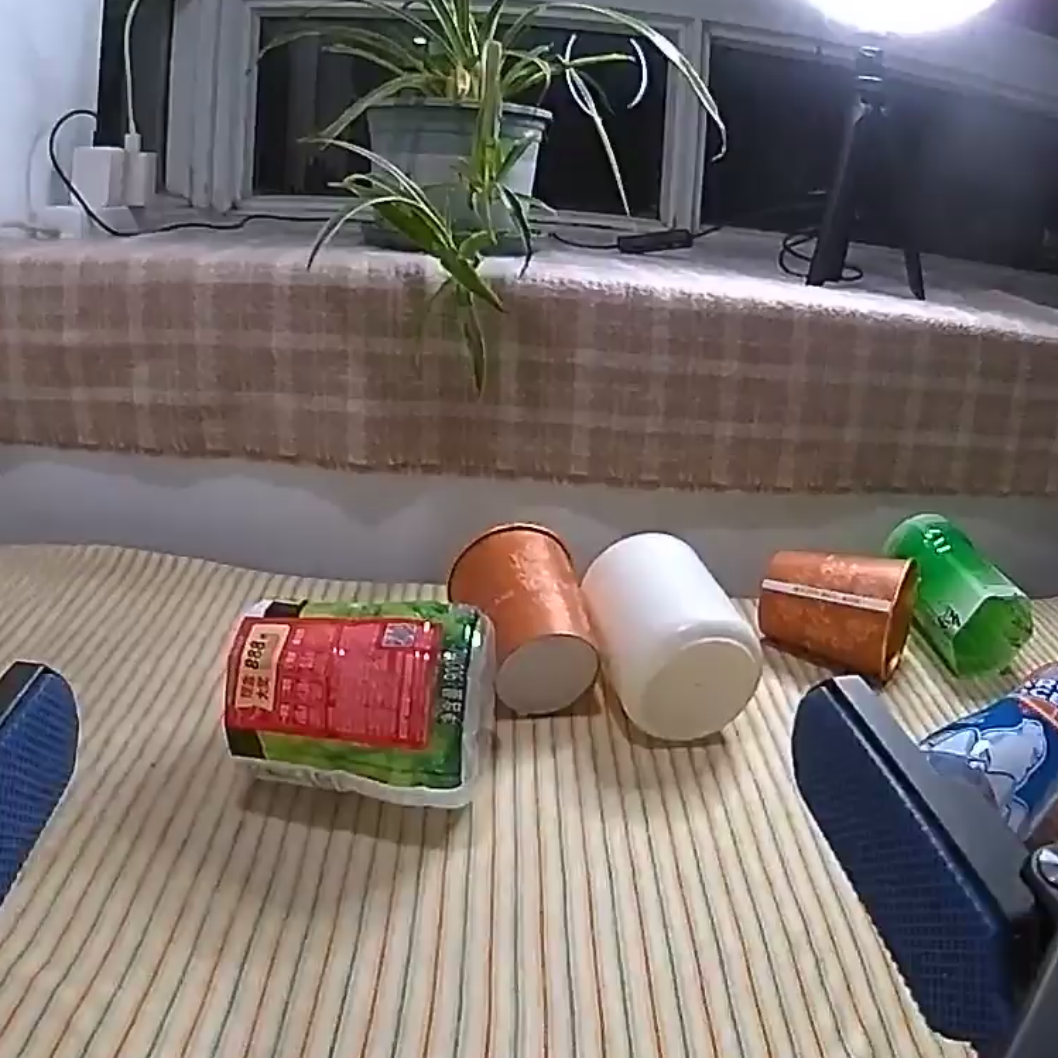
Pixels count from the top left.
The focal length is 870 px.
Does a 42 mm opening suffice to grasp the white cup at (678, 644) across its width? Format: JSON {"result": false}
